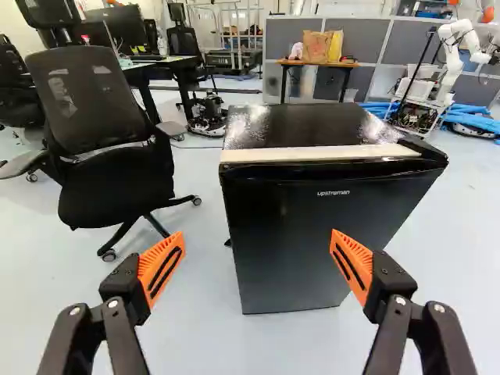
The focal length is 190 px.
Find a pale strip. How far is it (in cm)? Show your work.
Position in the image: (312, 153)
Endpoints: (220, 157), (412, 150)
Apparent size = sqrt((412 - 220)**2 + (157 - 150)**2) = 192 px
Actual size ~ 41.3 cm
Depth = focal length * actual size / apparent size = 190 * 41.3 / 192 = 40.9 cm
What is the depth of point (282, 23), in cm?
248.5
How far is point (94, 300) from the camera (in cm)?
92.8
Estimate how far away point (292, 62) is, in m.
2.31
